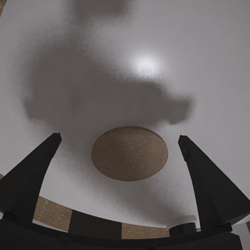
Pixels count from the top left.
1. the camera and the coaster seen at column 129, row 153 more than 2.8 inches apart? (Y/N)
Y
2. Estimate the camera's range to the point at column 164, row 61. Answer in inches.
4.1 inches
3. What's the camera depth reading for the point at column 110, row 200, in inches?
9.0 inches
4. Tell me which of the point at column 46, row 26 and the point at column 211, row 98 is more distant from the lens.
The point at column 211, row 98
